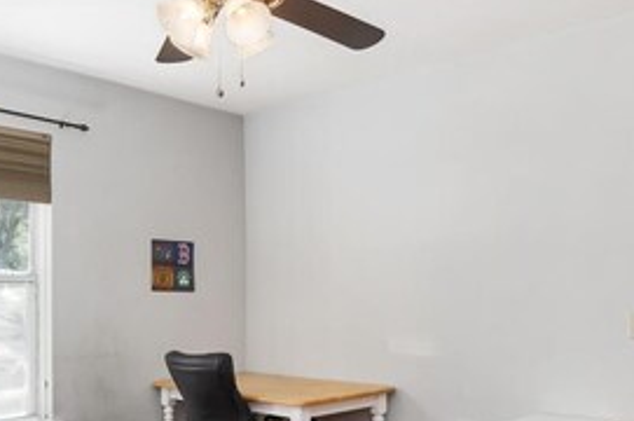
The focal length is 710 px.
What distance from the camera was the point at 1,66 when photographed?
3612 millimetres

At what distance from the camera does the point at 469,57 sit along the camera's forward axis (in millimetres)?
3744

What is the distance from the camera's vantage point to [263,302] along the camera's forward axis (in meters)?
4.60

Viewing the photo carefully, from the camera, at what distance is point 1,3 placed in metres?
3.00

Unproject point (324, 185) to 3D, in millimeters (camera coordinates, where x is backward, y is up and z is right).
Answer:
(-4349, 132, 37)

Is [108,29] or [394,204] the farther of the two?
[394,204]

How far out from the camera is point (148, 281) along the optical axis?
4.12 metres

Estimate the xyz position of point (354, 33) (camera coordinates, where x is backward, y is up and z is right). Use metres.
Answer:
(-2.48, 0.58, 0.12)

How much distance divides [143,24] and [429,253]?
1.83m

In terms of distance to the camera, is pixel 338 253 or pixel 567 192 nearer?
pixel 567 192

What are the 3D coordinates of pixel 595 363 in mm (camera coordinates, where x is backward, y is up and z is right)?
(-3152, -698, 1250)

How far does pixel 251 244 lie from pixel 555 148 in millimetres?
2096

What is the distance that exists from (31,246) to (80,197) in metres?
0.37

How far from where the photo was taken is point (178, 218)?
434cm

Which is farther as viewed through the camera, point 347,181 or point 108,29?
point 347,181

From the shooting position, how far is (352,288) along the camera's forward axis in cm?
415

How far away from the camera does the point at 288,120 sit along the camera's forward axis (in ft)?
15.0

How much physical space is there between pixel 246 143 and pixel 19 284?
1.79 metres

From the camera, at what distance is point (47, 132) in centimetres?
376

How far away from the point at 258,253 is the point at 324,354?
2.76ft

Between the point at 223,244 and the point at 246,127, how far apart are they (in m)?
0.81
